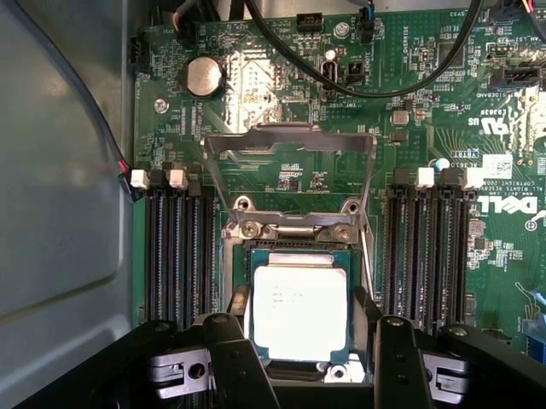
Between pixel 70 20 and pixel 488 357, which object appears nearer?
pixel 488 357

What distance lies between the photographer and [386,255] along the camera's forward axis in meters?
0.17

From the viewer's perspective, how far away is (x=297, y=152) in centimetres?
17.2

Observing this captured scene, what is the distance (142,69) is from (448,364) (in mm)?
190

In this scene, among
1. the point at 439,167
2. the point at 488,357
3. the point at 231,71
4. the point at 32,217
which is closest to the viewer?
the point at 488,357

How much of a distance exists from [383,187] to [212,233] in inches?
3.55

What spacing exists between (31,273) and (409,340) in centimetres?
13.3

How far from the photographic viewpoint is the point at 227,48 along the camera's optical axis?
175 millimetres

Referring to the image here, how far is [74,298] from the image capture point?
147 millimetres

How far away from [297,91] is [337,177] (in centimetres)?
4.8

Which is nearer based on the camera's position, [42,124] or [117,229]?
[42,124]

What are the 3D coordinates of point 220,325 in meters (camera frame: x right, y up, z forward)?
(-0.017, -0.038, 0.108)

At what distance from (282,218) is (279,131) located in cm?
6.7

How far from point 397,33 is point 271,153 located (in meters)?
0.09

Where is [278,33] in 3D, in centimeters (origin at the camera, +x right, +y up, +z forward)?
(0.3, 9.0, 17.1)

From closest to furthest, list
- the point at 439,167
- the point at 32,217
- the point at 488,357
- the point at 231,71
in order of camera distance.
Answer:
1. the point at 488,357
2. the point at 32,217
3. the point at 439,167
4. the point at 231,71

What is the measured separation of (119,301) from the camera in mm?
179

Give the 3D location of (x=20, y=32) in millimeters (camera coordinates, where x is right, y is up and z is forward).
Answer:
(-89, 62, 117)

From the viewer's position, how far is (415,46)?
16.2cm

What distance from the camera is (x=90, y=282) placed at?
156 millimetres

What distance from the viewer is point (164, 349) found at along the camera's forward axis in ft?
0.32

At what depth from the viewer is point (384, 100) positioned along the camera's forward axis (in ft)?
0.54
